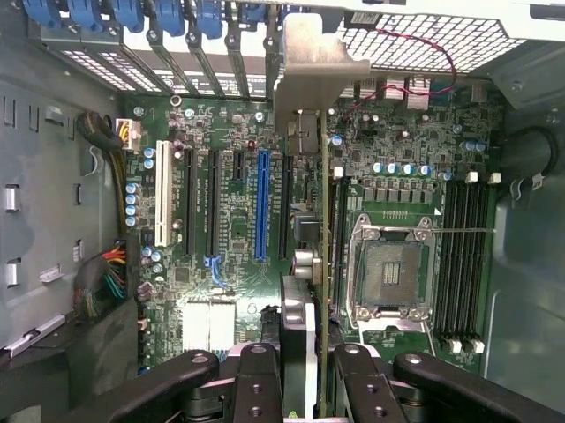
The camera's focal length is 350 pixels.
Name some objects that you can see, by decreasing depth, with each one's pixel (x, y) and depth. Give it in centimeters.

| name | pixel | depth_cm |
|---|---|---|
| green motherboard | [215, 184] | 29.4 |
| black cable | [526, 182] | 27.1 |
| multicolored cable bundle | [115, 278] | 26.3 |
| multicolored cable bundle | [86, 304] | 22.9 |
| black cable | [97, 129] | 22.7 |

